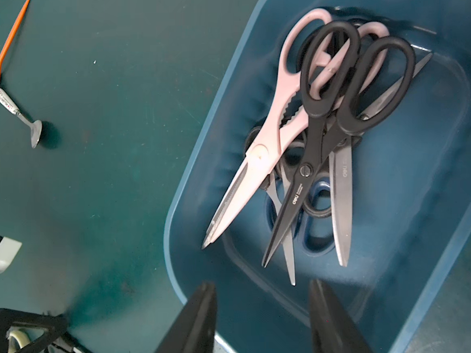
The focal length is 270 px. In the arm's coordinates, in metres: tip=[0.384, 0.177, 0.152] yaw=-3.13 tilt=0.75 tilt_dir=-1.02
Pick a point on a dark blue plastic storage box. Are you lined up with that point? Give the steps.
Dark blue plastic storage box: at (431, 160)
Going straight down, the gripper lands at: (325, 243)
Error right in the picture ≈ 0.076 m
Error up in the picture ≈ 0.059 m
Picture right, in the arm's axes = (cos(yaw), sin(yaw)) = (cos(-3.13), sin(-3.13)) = (-1.000, -0.012)
Picture up, in the arm's axes = (-sin(yaw), cos(yaw)) = (0.012, -1.000)
Move = error right × picture right + error up × picture up = 0.076 × (-1.000, -0.012) + 0.059 × (0.012, -1.000) = (-0.075, -0.060) m
New position = tip + move = (0.384, 0.177) + (-0.075, -0.060) = (0.309, 0.117) m
Distance to move = √((-0.075)² + (-0.060)²) = 0.096 m
Lined up (within 0.02 m)? 0.096 ≥ 0.02, so no
